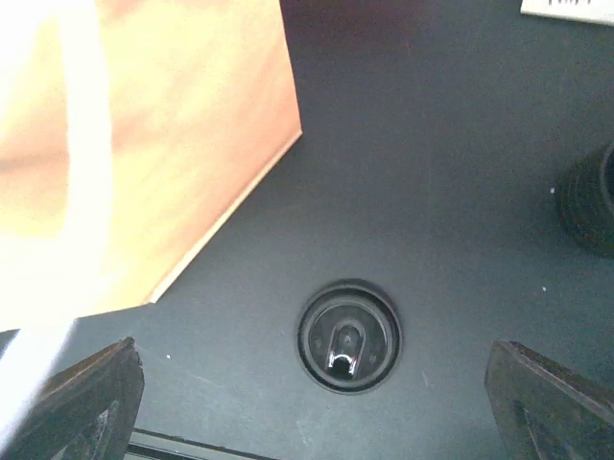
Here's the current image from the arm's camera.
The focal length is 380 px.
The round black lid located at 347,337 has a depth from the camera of 0.311 m.
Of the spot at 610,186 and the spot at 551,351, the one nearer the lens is the spot at 610,186.
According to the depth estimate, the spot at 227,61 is 0.175 m from the camera.
